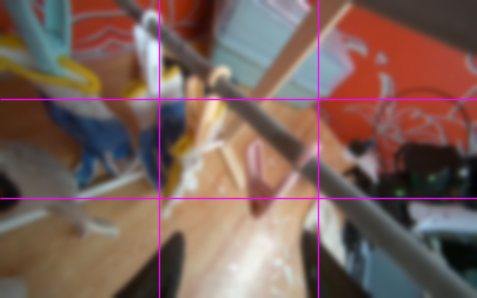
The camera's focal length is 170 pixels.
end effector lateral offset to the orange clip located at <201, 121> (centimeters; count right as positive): -3
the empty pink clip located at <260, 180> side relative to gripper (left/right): right
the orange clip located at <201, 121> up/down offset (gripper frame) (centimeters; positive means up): +5
